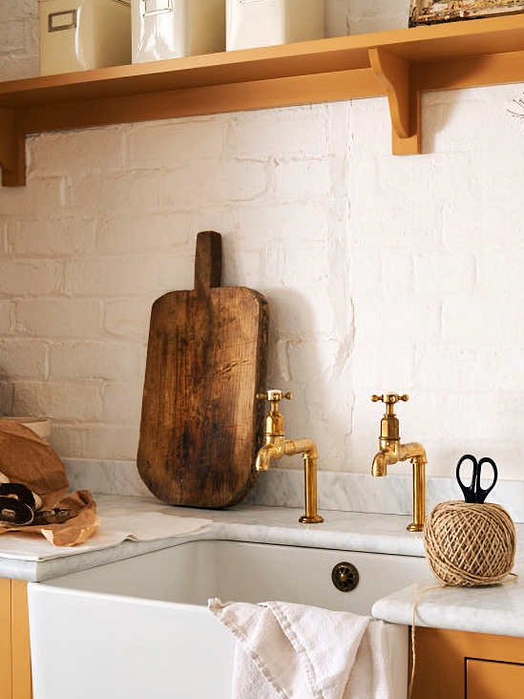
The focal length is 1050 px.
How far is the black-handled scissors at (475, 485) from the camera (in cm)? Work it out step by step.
Edge pixels: (472, 454), (472, 504)
Physical size across the view ≈ 6.9 cm
Size in pixels = 504 − 454 = 50 px
Distance from the camera = focal length × physical size ÷ size in pixels = 1050 × 6.9 ÷ 50 = 144.9 cm
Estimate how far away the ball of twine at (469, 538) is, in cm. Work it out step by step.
Edge pixels: (423, 543), (516, 543)
Physical size across the view ≈ 11.9 cm
Size in pixels = 516 − 423 = 93 px
Distance from the camera = focal length × physical size ÷ size in pixels = 1050 × 11.9 ÷ 93 = 134.4 cm
